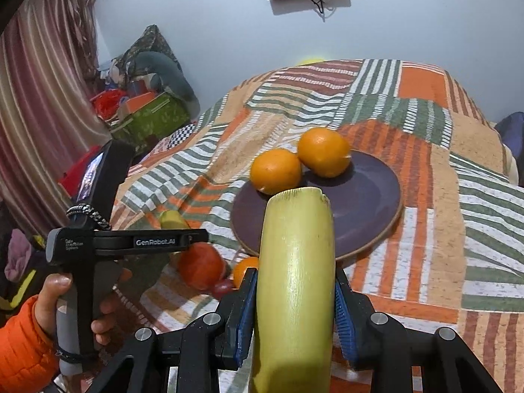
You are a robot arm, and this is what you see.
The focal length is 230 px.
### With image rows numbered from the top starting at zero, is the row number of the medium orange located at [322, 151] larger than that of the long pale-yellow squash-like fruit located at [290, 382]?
no

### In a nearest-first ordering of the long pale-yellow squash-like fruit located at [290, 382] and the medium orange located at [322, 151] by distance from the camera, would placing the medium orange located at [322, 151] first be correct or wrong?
wrong

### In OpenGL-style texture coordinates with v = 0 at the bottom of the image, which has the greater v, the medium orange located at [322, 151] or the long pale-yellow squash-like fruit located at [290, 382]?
the medium orange

